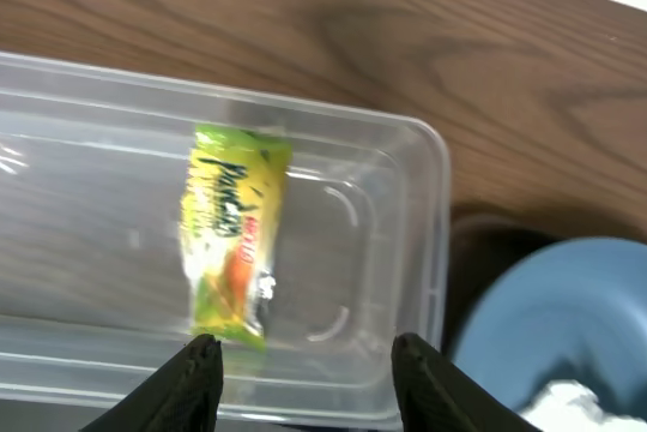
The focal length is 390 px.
| tool tip to the yellow-green snack wrapper along axis | 104 mm |
| fingertip-to-yellow-green snack wrapper lateral offset | Left: 36 mm |
